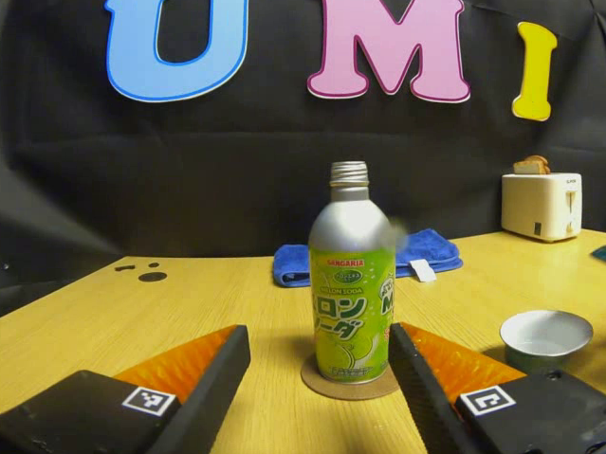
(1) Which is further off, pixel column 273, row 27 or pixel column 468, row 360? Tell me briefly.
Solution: That would be pixel column 273, row 27.
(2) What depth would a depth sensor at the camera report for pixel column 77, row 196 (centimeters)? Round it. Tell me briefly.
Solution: It's about 50 cm away.
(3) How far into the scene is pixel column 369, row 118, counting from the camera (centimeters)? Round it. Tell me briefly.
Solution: 52 cm.
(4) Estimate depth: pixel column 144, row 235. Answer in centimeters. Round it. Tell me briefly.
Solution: Roughly 56 cm.
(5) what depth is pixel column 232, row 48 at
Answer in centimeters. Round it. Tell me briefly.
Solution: Somewhere near 43 cm.
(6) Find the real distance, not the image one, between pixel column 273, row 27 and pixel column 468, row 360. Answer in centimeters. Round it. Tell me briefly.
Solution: About 57 cm, straight-line.
